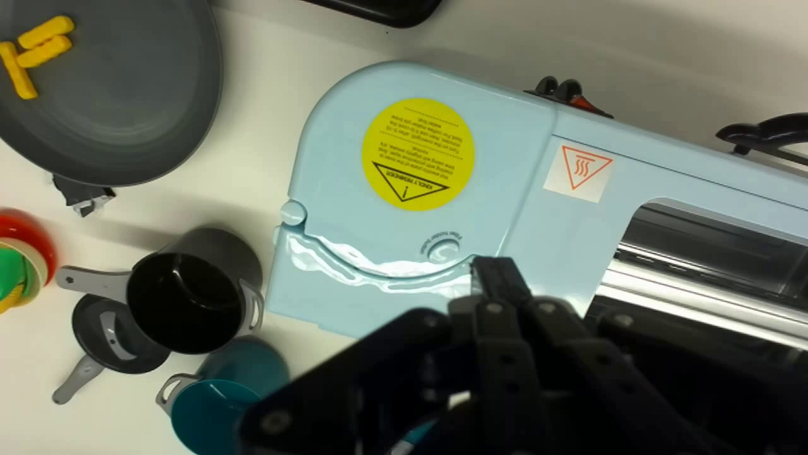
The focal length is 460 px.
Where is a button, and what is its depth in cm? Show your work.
Pixel: (444, 250)
Opposite edges: (427, 256), (459, 245)
Size in pixels = sqrt((459 - 427)^2 + (256 - 245)^2) = 34 px
Real size: about 2.0 cm
Depth = focal length * real size / size in pixels = 460 * 2.0 / 34 = 27.1 cm
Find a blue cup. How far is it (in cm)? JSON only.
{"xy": [242, 373], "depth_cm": 50.9}
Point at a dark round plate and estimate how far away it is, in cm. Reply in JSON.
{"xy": [113, 125], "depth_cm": 47.1}
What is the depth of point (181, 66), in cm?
44.8
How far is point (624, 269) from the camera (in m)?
0.304
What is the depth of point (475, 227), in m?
0.276
